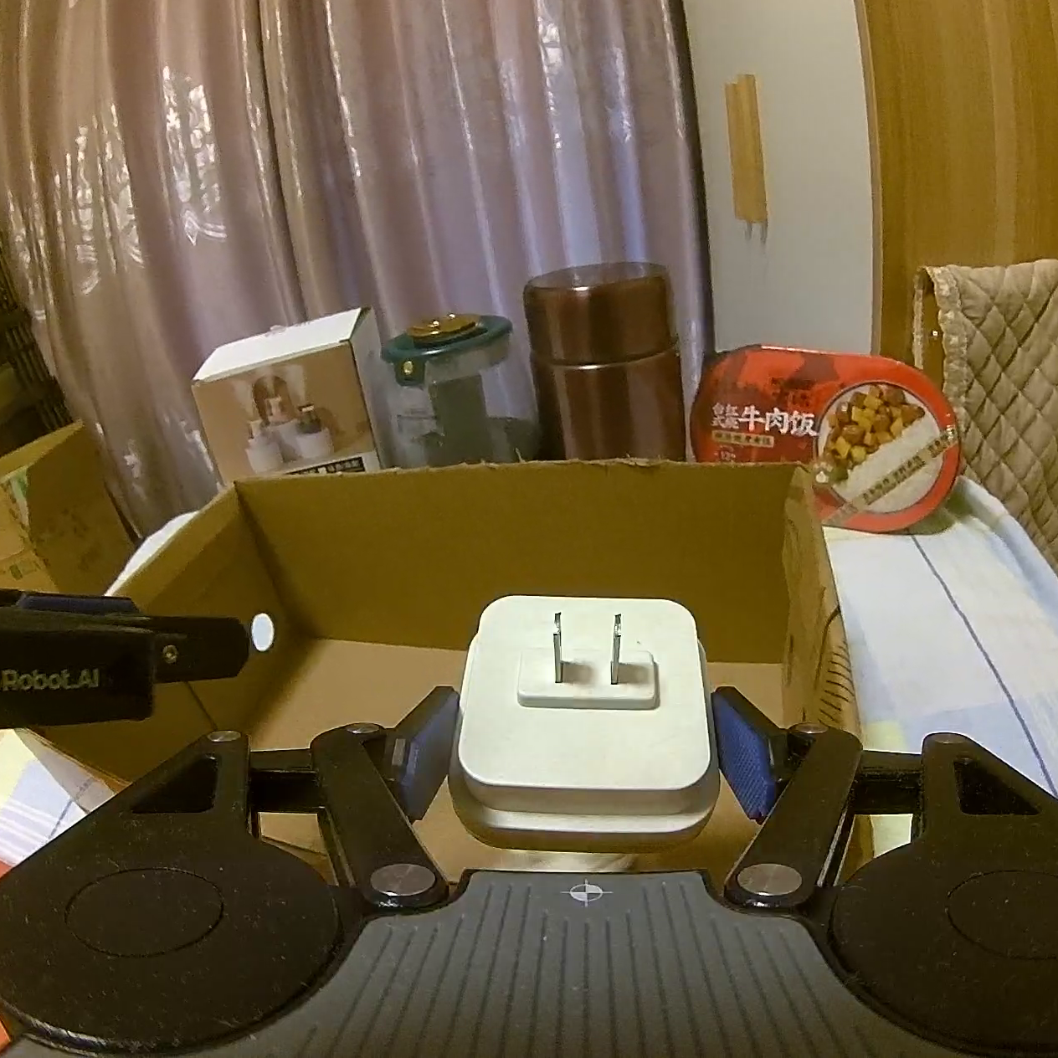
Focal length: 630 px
I need the width of the white square plug adapter. Measure in centimetres. Return JSON.
Answer:
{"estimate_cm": 5.0}
How far back from the lens is the white square plug adapter, in centimetres? Return JSON.
Answer:
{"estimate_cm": 11.5}
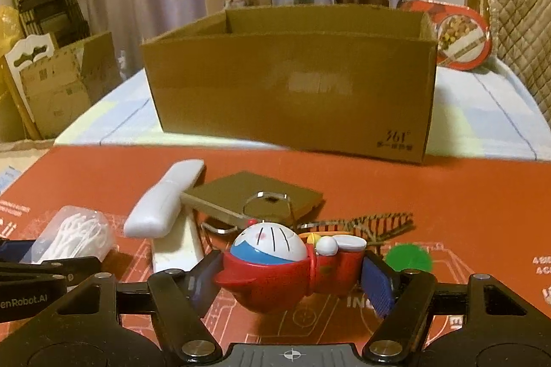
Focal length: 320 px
How far back from the lens is the red Doraemon toy, in centimetres? Return JSON.
Answer:
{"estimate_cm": 11.7}
